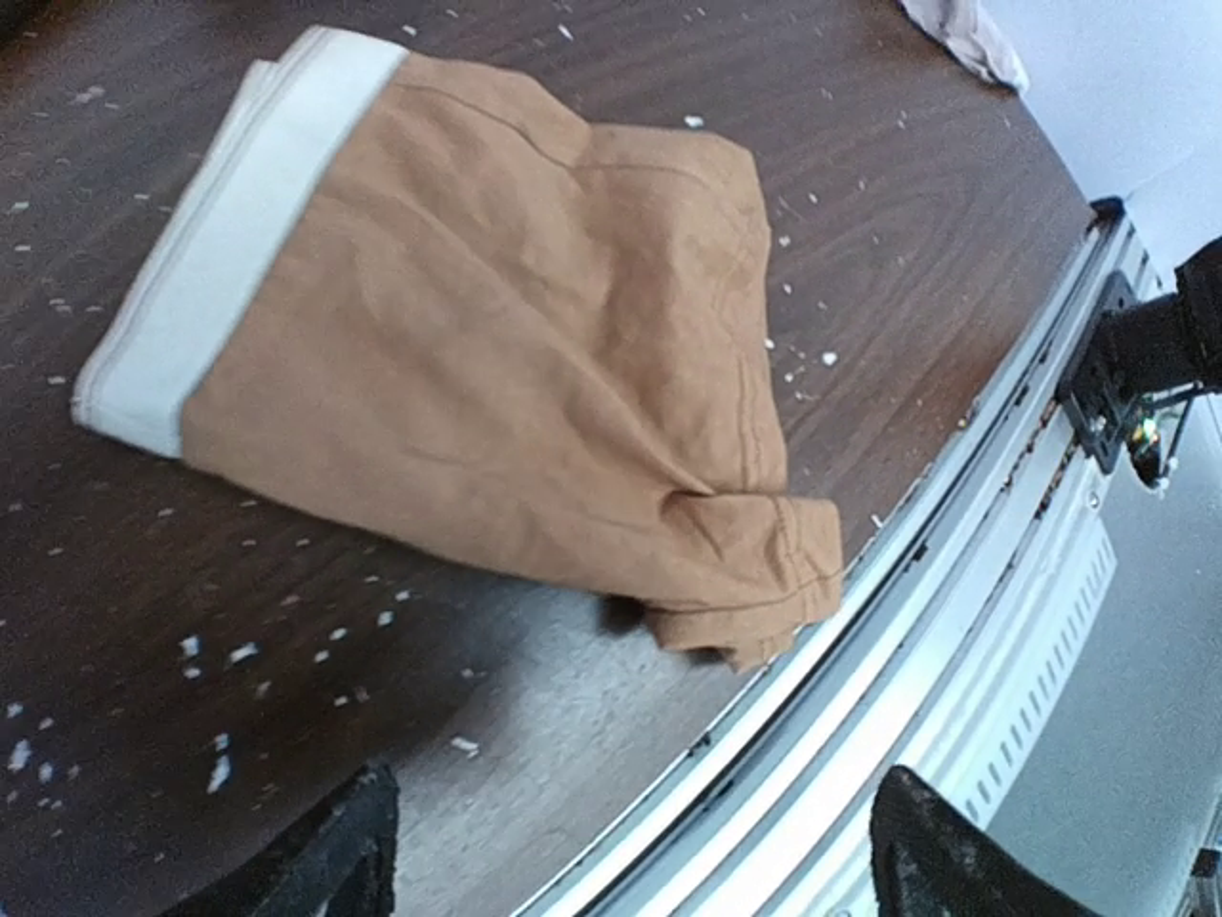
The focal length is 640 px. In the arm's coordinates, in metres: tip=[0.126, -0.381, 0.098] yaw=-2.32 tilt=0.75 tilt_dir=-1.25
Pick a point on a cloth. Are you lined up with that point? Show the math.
Cloth: pixel (468, 306)
Where the gripper would land if lowered vertically: (506, 715)
Offset right in the picture ≈ -0.021 m
Offset up in the picture ≈ 0.117 m
Picture right, in the arm's axes = (cos(yaw), sin(yaw)) = (cos(-2.32), sin(-2.32)) = (-0.681, -0.732)
Picture up, in the arm's axes = (-sin(yaw), cos(yaw)) = (0.732, -0.681)
Move = offset right * picture right + offset up * picture up = -0.021 * (-0.681, -0.732) + 0.117 * (0.732, -0.681) = (0.100, -0.064) m
New position = tip + move = (0.126, -0.381) + (0.100, -0.064) = (0.226, -0.445) m
Length of the move = sqrt(0.100^2 + (-0.064)^2) = 0.119 m
Lined up (within 0.02 m)? 0.119 >= 0.02, so no
